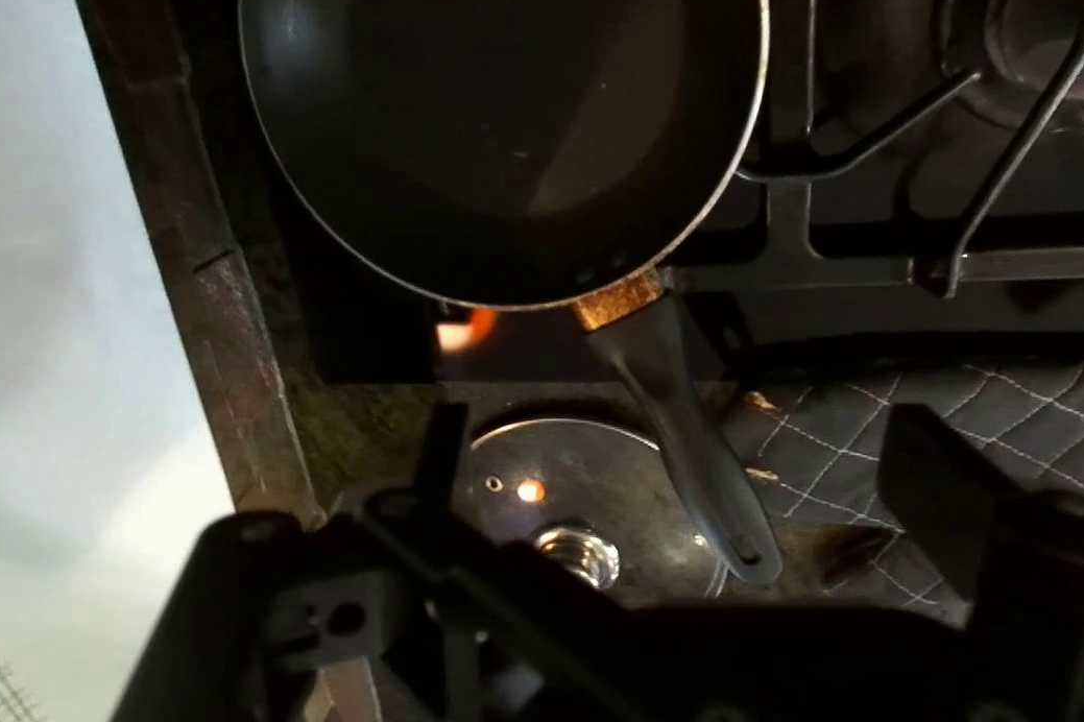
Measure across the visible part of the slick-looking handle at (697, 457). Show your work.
True size ≈ 15.2 cm
Edges: (617, 286), (757, 585)
Size in pixels = sqrt((757 - 617)^2 + (585 - 286)^2) = 330 px
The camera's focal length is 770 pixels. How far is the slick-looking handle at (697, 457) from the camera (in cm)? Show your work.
Depth = focal length * true size / size in pixels = 770 * 15.2 / 330 = 35.5 cm
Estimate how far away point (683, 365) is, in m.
0.325
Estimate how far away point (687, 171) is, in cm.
30.8
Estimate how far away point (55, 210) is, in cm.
28.7
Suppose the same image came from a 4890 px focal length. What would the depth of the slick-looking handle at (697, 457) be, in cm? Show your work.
Depth = focal length * true size / size in pixels = 4890 * 15.2 / 330 = 225.2 cm
